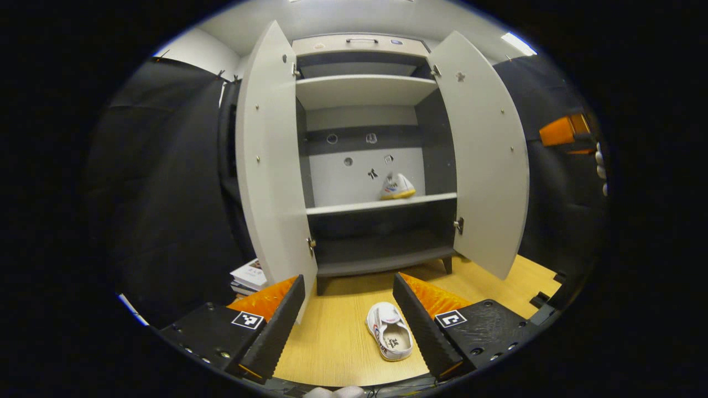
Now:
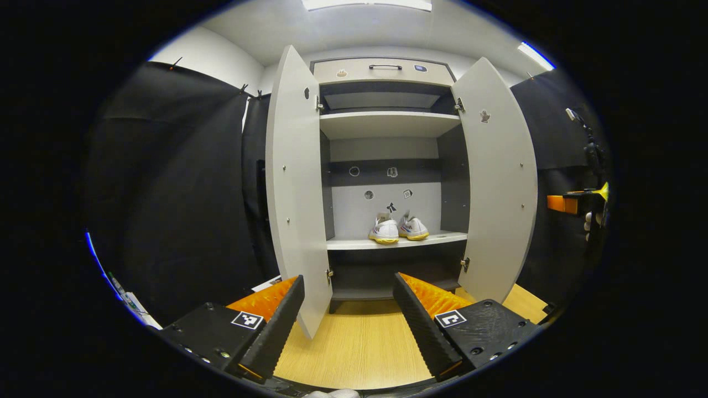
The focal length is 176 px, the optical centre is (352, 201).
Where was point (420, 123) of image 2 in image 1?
[397, 87]
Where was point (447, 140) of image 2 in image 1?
[425, 107]
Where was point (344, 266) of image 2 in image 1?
[328, 239]
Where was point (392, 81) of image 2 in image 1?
[368, 51]
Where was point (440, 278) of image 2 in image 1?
[433, 246]
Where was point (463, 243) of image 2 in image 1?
[454, 202]
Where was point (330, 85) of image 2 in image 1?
[307, 57]
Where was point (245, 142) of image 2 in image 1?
[221, 124]
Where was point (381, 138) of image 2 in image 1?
[358, 107]
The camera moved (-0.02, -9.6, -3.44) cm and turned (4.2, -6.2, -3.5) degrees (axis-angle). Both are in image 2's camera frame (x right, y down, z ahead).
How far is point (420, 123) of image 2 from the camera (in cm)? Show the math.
In image 1: (397, 87)
Lens distortion: too large to triangulate
Depth by eye ≈ 52.8 cm
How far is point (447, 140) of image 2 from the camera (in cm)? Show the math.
In image 1: (425, 107)
Lens distortion: too large to triangulate
Depth by eye ≈ 60.4 cm
